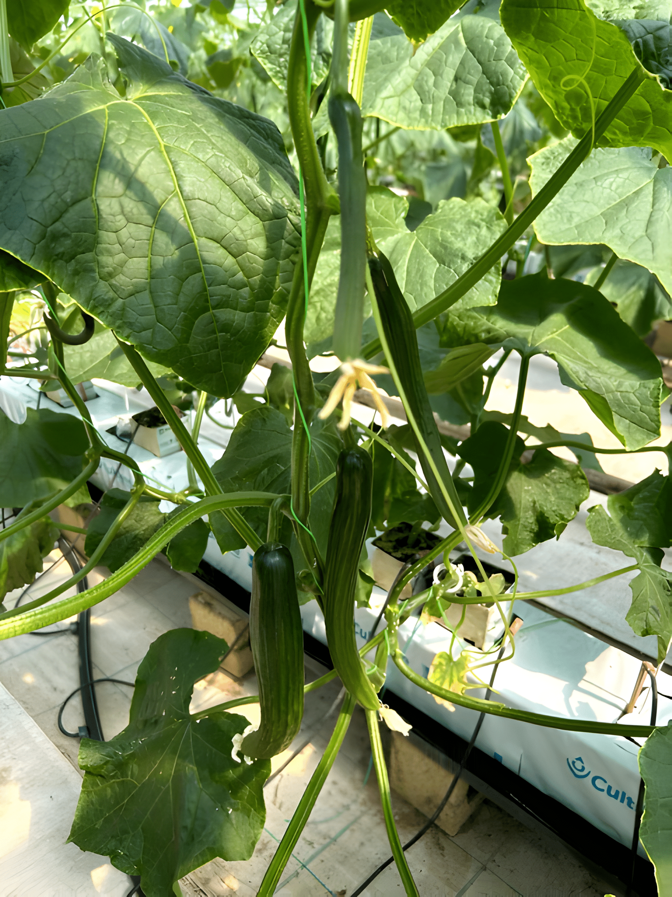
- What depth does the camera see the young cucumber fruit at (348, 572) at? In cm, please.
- It's roughly 62 cm from the lens.
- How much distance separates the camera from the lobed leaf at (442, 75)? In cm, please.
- 90 cm or so.
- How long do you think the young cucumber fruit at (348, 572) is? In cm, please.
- It's about 17 cm long.
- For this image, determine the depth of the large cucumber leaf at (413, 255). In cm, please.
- I'd say 95 cm.
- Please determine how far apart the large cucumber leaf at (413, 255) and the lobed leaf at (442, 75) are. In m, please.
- My estimate is 0.17 m.
